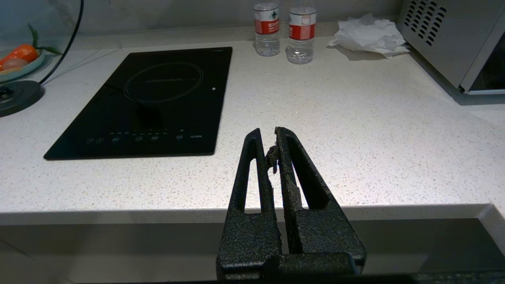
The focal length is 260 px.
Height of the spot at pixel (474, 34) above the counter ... 11 cm
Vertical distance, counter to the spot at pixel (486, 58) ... 9 cm
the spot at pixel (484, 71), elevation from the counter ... 7 cm
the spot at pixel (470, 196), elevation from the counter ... 0 cm
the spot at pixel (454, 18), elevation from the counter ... 12 cm
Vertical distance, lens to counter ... 32 cm
